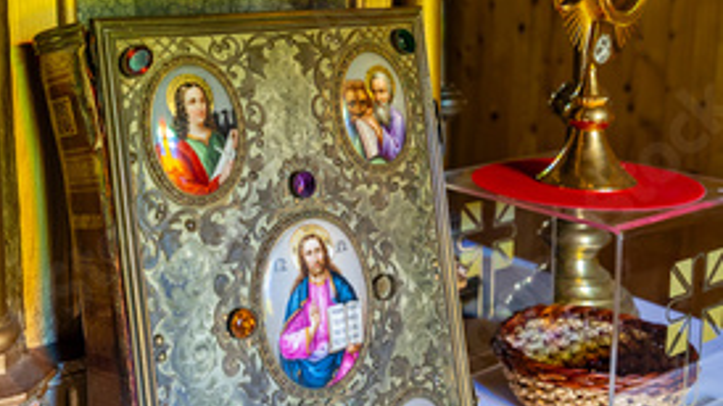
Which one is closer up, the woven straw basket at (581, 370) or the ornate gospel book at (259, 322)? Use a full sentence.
Between the ornate gospel book at (259, 322) and the woven straw basket at (581, 370), the nearer to the camera turns out to be the ornate gospel book.
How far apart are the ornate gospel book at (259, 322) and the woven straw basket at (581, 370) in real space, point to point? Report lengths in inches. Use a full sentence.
distance from the ornate gospel book at (259, 322) to the woven straw basket at (581, 370) is roughly 12.2 inches
